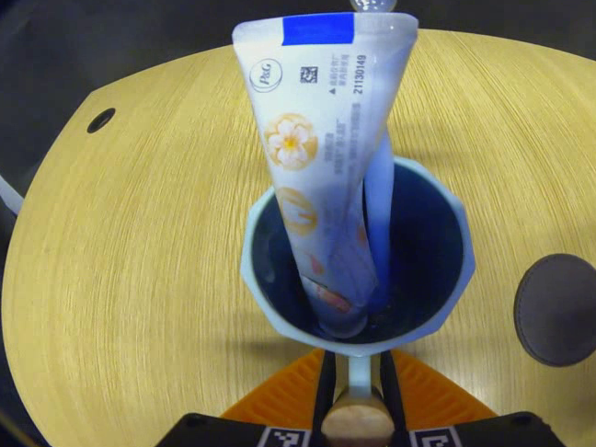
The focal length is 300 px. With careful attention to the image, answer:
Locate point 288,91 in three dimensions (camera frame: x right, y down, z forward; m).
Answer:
(-0.004, -0.037, 0.067)

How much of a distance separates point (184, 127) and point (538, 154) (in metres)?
0.405

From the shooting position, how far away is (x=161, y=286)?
229 millimetres

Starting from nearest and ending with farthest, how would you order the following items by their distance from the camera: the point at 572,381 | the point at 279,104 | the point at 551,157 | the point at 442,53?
1. the point at 279,104
2. the point at 572,381
3. the point at 551,157
4. the point at 442,53

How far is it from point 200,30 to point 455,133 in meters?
0.427

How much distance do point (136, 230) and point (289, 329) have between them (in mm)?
235

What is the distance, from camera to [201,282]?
223mm

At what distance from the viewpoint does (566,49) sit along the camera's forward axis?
0.262m

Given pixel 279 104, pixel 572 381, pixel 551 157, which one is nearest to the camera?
pixel 279 104

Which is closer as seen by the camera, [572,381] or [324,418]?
[324,418]

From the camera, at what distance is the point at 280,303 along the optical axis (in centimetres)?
11.4

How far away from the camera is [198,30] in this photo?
1.165ft

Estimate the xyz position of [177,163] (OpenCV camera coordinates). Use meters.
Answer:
(-0.136, -0.073, 0.299)

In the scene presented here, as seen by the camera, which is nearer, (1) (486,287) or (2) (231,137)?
(1) (486,287)

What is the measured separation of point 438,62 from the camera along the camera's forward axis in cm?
30.1

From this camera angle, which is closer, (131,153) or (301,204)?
(301,204)

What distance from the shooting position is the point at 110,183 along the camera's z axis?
310 millimetres

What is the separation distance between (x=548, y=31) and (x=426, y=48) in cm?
25.9

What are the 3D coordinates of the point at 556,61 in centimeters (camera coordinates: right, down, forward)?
(43.7, -34.0, 28.0)

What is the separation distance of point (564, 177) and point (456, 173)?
0.123 metres

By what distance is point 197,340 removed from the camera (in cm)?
20.0

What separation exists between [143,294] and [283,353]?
138 millimetres

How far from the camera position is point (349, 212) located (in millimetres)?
89
